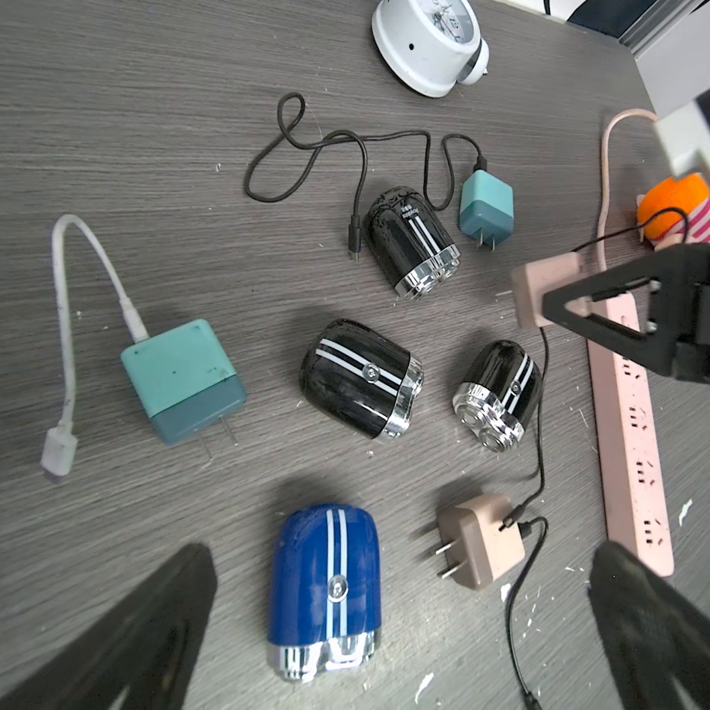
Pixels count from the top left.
### Is the tool tip closer to the small plug near (58, 454) or the pink power strip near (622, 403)?
A. the pink power strip B. the small plug
B

